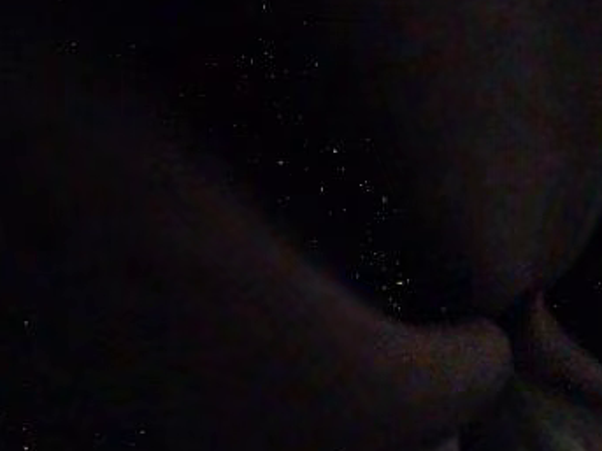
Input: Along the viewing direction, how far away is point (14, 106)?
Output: 6.8 centimetres
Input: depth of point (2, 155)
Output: 6.7 centimetres
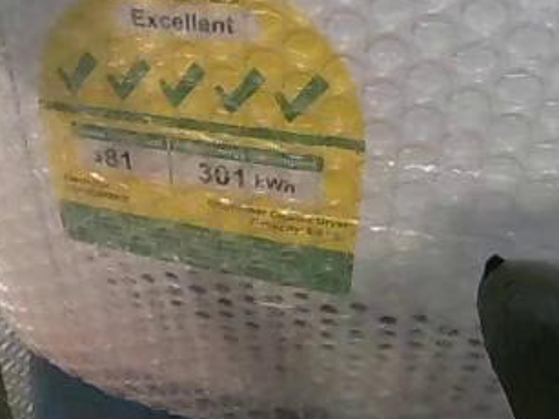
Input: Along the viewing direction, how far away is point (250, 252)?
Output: 19.3 centimetres
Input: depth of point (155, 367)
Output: 23.4 centimetres
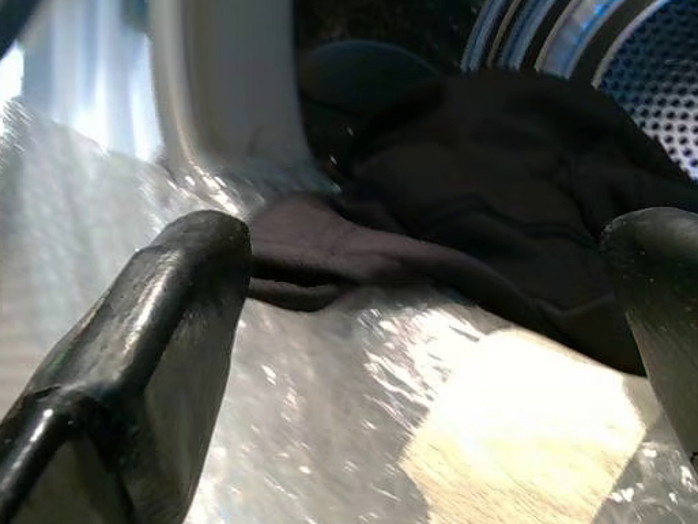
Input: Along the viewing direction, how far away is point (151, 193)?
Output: 19.7 centimetres
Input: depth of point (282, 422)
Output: 13.0 centimetres
